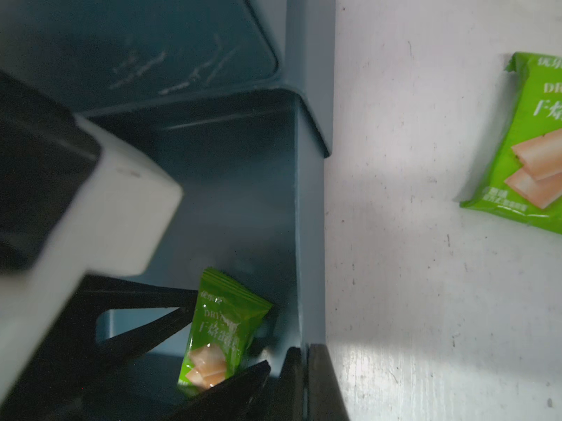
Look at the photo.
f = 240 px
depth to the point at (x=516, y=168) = 4.2 inches
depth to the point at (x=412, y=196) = 5.2 inches
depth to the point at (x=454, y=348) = 4.8 inches
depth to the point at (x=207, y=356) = 5.5 inches
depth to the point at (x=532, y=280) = 4.5 inches
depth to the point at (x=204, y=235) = 6.4 inches
